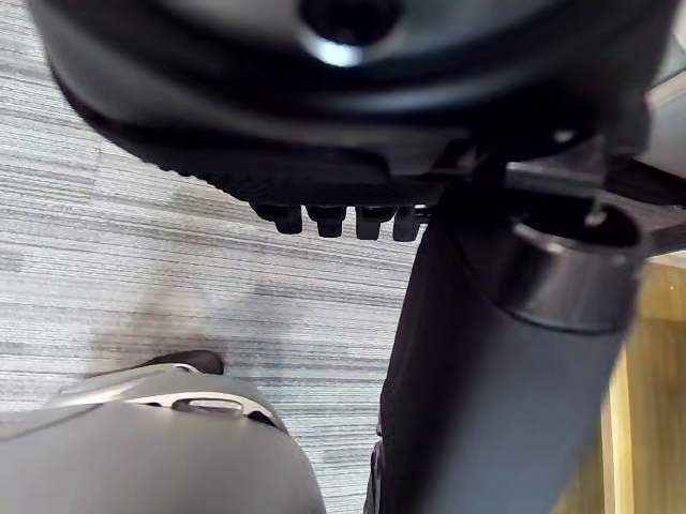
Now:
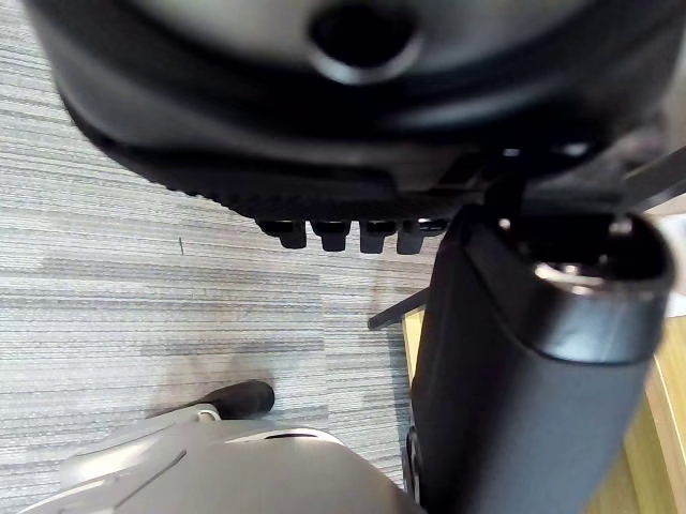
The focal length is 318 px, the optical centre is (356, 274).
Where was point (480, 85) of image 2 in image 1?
on the gripper
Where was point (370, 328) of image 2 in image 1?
hidden
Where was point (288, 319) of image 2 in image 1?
[384, 276]
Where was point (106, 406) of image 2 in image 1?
[227, 335]
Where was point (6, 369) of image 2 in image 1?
[141, 293]
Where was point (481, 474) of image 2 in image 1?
on the gripper
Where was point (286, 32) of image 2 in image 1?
moved
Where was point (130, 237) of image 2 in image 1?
hidden
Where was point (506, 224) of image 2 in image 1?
moved
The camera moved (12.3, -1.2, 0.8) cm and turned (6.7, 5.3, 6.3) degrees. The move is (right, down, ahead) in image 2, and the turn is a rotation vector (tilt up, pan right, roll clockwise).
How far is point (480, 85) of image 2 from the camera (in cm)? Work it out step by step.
Match in image 1: it moves with the camera, so can't triangulate
Depth by eye ≈ 4.1 cm
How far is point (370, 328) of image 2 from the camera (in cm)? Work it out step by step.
Match in image 1: hidden, so can't triangulate
Depth by eye ≈ 62.6 cm
